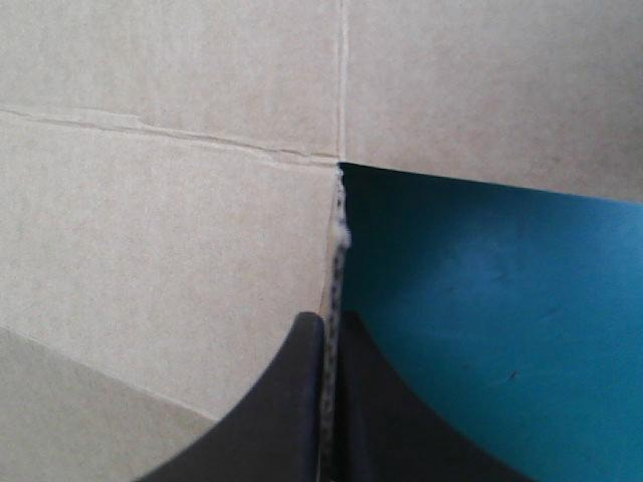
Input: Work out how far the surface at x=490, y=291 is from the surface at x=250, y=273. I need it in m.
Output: 0.099 m
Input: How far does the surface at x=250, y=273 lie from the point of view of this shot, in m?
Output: 0.214 m
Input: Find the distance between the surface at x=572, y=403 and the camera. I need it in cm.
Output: 19.7 cm
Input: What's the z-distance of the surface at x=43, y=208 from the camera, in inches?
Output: 9.8 in
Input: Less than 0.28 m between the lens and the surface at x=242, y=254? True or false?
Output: True
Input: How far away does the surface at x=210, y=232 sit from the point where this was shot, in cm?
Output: 21.9 cm
